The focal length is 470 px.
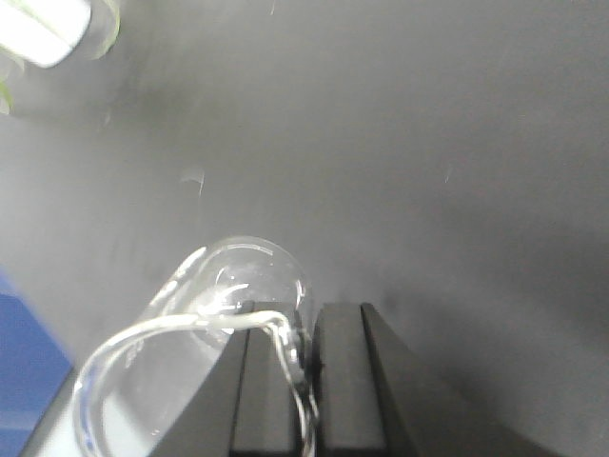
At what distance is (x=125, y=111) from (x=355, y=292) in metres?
0.490

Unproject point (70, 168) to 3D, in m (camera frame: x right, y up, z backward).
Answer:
(-0.341, 0.067, -0.700)

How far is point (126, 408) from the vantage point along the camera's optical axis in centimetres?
18.8

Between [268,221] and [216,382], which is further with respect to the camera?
[268,221]

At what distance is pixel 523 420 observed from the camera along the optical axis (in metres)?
0.299

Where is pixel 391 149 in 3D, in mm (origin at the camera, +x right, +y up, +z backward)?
(69, 50, -367)

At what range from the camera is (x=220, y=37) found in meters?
0.659

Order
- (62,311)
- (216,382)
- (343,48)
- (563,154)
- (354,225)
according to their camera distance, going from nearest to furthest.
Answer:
(216,382) < (563,154) < (354,225) < (343,48) < (62,311)

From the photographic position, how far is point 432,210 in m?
0.363

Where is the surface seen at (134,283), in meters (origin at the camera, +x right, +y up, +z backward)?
(-0.186, -0.077, -0.526)

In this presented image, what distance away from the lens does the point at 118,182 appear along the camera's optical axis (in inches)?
24.62

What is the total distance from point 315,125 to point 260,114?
0.346 feet

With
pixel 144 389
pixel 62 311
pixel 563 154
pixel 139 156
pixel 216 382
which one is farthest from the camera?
pixel 139 156

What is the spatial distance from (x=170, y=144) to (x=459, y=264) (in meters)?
0.403

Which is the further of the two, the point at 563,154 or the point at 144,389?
the point at 563,154

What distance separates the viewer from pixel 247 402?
0.078 meters

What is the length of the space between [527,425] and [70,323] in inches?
18.87

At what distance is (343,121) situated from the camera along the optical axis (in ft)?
1.400

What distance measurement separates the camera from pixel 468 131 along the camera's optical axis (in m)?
0.314

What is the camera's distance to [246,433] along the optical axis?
0.071 m

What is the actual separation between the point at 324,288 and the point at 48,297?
0.389 metres

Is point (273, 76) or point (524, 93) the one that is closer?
point (524, 93)

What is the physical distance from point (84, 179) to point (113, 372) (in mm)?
598
